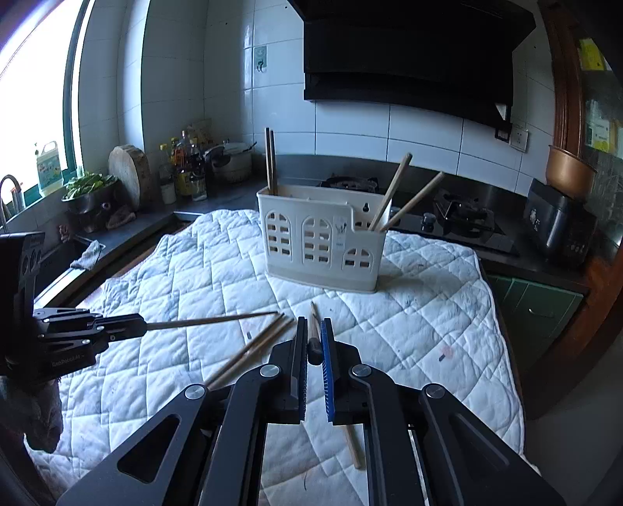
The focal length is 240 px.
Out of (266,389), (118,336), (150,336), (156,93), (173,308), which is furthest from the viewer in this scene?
(156,93)

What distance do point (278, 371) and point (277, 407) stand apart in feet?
0.043

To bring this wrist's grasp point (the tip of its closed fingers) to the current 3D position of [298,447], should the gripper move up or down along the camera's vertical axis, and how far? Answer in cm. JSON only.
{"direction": "down", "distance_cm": 13.8}

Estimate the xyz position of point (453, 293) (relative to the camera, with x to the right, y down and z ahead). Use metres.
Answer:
(0.251, 0.050, 0.368)

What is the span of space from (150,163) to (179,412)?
1.162m

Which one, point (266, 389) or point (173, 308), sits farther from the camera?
point (173, 308)

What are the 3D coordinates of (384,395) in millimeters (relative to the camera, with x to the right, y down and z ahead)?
(23, 41, 64)

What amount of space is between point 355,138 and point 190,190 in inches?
29.09

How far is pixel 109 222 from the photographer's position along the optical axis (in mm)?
675

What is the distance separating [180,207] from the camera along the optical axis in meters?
0.810

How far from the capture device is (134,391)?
8.04 inches

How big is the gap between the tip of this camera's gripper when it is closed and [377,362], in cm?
17.7

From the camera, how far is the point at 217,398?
0.068 metres

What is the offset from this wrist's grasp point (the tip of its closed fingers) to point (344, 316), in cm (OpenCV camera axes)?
(4.6, 3.6, 20.3)

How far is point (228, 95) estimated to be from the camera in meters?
0.976

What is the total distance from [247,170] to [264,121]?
0.898ft

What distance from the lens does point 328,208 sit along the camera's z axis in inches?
12.29

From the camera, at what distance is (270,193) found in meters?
0.374

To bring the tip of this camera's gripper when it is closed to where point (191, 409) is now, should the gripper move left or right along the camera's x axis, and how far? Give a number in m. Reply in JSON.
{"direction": "left", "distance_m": 0.037}

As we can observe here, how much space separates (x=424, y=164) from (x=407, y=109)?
10.14 inches

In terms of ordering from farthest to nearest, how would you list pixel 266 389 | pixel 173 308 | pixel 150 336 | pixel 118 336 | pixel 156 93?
pixel 156 93, pixel 173 308, pixel 150 336, pixel 118 336, pixel 266 389

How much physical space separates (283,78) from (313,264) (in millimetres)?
1012

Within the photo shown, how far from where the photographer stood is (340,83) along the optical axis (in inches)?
30.48

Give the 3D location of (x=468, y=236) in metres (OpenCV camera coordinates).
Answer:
(0.479, -0.086, 0.611)

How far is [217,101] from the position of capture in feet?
3.304

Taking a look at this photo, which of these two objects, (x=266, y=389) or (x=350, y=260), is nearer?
(x=266, y=389)

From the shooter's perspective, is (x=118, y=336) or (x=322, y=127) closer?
(x=118, y=336)
